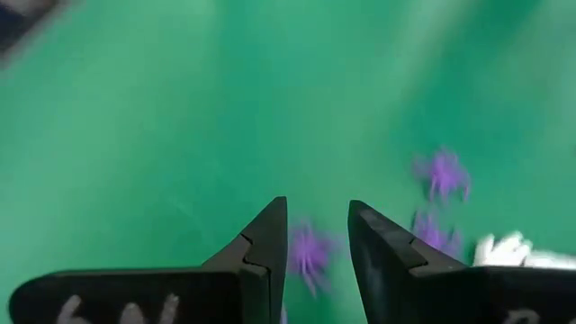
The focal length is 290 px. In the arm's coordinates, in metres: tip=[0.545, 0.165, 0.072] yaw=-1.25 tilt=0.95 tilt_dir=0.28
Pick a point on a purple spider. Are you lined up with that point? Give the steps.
Purple spider: at (309, 252)
Spot straight below the gripper: (305, 246)
Error right in the picture ≈ 0.002 m
Error up in the picture ≈ -0.003 m
Picture right, in the arm's axes = (cos(yaw), sin(yaw)) = (cos(-1.25), sin(-1.25)) = (0.315, -0.949)
Picture up, in the arm's axes = (-sin(yaw), cos(yaw)) = (0.949, 0.315)
Move = error right × picture right + error up × picture up = 0.002 × (0.315, -0.949) + (-0.003) × (0.949, 0.315) = (-0.002, -0.003) m
Target = tip + move = (0.545, 0.165) + (-0.002, -0.003) = (0.543, 0.162) m
Distance to move = √((-0.002)² + (-0.003)²) = 0.004 m
Lined up (within 0.02 m)? 0.004 < 0.02, so yes
